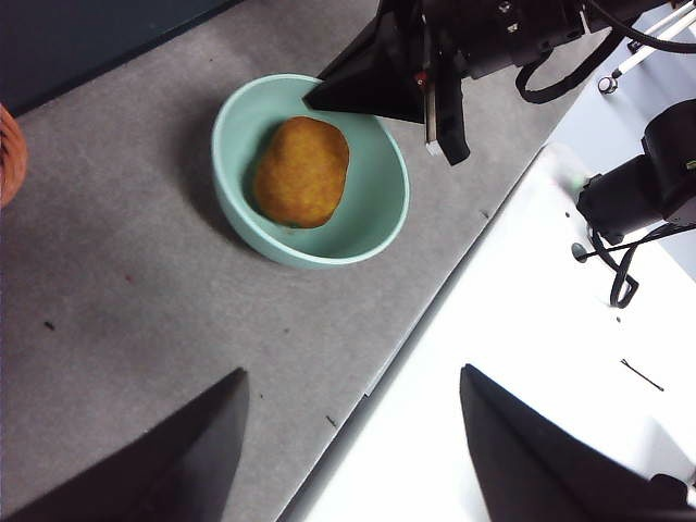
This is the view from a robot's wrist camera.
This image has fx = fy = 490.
Which is farther away in this picture, the spot at pixel (268, 336) or the spot at pixel (360, 275)? Use a full sentence. Comparing the spot at pixel (360, 275) and the spot at pixel (268, 336), the more distant object is the spot at pixel (360, 275).
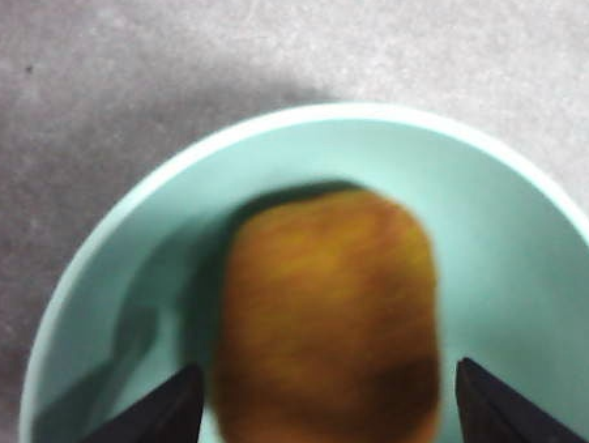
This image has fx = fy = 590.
Which is farther away in this picture, the spot at pixel (384, 0) or the golden oval fruit near (325, 312)? Use a full sentence. Comparing the golden oval fruit near (325, 312) and the spot at pixel (384, 0), the more distant object is the spot at pixel (384, 0).
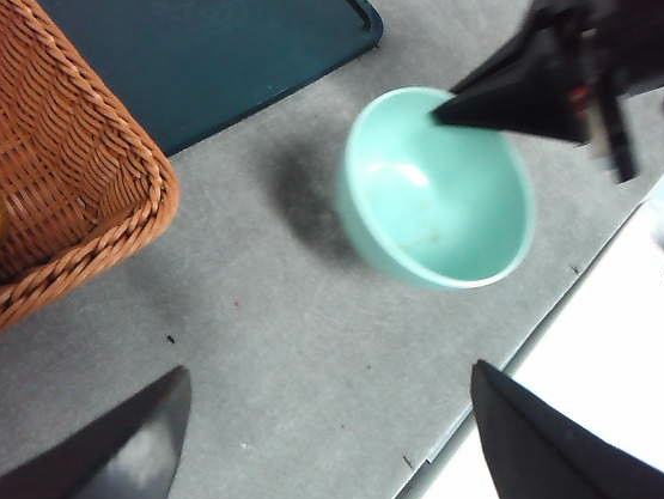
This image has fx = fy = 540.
Which is farther away in this picture, the spot at pixel (527, 327) or the spot at pixel (148, 184)? Use a full sentence. Comparing the spot at pixel (148, 184) and the spot at pixel (527, 327), the more distant object is the spot at pixel (527, 327).
